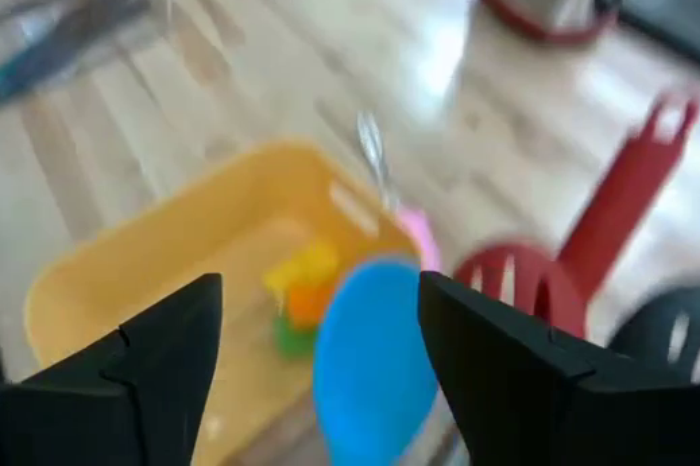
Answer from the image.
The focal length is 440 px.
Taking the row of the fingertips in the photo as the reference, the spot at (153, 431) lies below it.
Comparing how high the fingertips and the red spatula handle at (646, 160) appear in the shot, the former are lower.
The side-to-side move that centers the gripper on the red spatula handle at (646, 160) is 13.6 centimetres right.
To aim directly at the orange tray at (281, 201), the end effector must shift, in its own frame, down.
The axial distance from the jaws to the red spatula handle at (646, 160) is 8.1 centimetres.
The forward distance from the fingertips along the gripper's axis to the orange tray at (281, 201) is 23.5 centimetres.
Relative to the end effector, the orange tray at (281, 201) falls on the left.
